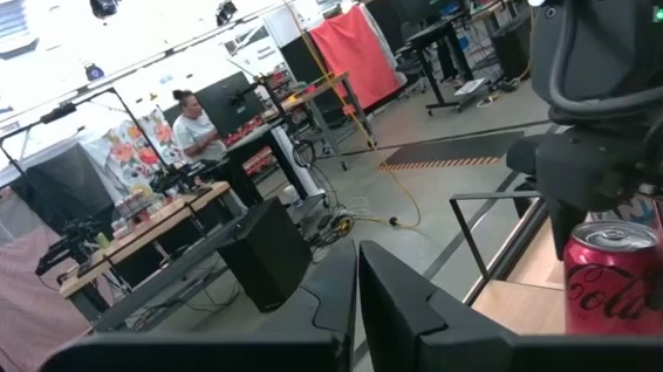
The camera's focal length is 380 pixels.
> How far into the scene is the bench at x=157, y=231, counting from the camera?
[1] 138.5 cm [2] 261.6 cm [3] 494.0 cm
2
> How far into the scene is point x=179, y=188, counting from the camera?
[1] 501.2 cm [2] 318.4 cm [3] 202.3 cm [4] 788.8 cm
2
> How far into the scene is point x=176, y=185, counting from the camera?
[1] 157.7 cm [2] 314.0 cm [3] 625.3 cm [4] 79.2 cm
2
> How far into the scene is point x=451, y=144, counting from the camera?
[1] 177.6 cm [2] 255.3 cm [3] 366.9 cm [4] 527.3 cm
3
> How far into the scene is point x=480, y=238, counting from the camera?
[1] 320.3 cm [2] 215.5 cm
2
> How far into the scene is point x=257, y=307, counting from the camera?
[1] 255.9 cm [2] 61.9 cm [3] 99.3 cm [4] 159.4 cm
1
